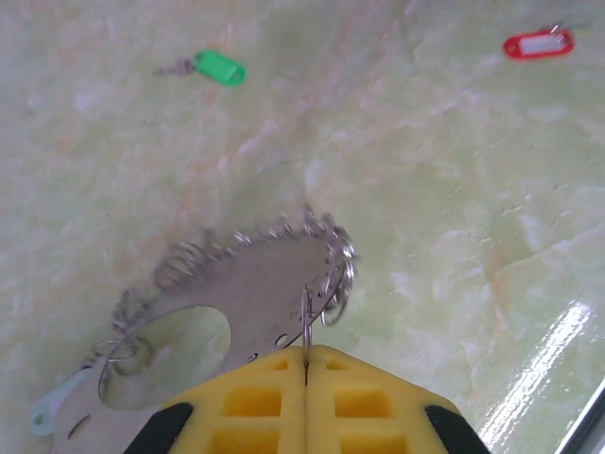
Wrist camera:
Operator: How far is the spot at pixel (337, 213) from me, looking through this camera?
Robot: about 24.6 centimeters
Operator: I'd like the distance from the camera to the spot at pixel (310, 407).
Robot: about 6.4 centimeters
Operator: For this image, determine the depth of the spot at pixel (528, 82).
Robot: about 26.5 centimeters
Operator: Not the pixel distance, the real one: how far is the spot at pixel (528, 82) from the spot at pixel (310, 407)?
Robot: about 29.1 centimeters
